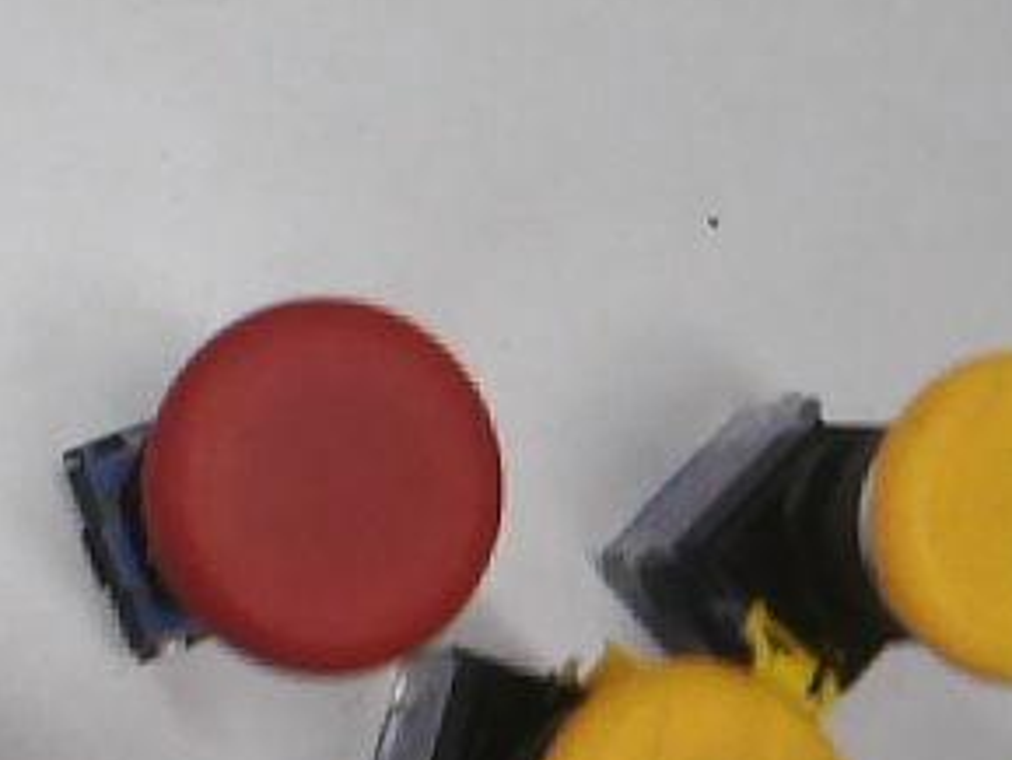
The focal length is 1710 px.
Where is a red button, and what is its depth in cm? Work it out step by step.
Pixel: (323, 446)
Edges: (322, 302), (322, 670)
Size in pixels = 670 - 302 = 368 px
True size: about 3.8 cm
Distance from the camera = focal length * true size / size in pixels = 1710 * 3.8 / 368 = 17.7 cm
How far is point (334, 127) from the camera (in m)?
0.26
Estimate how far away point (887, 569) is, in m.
0.20
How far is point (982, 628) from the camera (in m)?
0.20
